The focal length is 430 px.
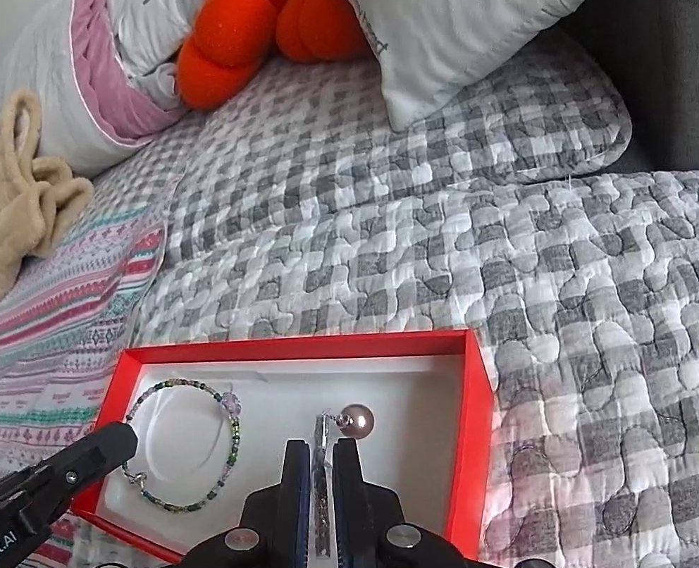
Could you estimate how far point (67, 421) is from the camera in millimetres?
361

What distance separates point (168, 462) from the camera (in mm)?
178

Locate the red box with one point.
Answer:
[478,430]

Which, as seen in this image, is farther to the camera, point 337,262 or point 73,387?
point 73,387

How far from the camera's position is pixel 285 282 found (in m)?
0.267

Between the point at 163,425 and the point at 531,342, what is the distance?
17.9 cm

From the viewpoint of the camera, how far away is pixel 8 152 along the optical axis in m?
0.594

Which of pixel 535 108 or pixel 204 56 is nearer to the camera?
pixel 535 108

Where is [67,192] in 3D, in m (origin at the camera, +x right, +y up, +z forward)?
(-0.525, 0.193, 0.682)

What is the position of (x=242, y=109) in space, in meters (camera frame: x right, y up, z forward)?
(-0.144, 0.247, 0.559)

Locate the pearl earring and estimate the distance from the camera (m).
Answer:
[356,421], 0.146 m

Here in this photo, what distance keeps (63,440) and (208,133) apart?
441mm

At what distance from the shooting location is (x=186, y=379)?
0.198 meters

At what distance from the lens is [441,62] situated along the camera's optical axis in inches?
11.23

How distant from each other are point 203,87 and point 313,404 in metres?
0.576

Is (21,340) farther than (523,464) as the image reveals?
Yes

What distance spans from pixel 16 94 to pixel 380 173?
0.796 metres

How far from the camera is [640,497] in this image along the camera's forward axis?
12.0 cm

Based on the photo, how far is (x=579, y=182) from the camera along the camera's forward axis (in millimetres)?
228
